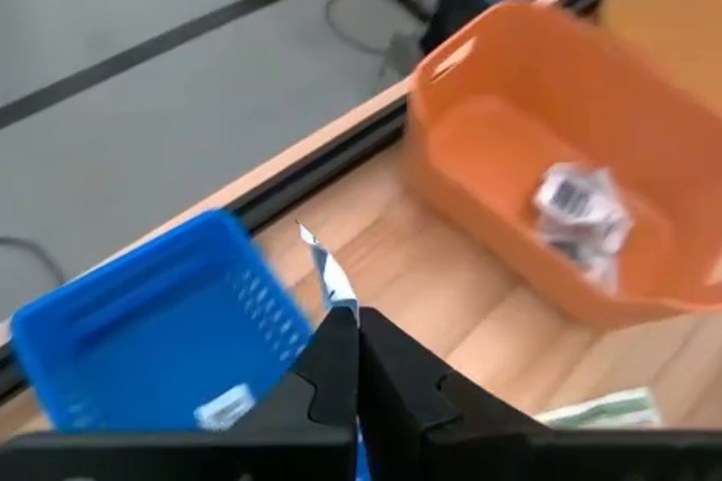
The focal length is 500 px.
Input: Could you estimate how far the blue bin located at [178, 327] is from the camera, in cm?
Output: 27.8 cm
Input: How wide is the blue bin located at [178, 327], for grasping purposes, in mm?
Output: 112 mm
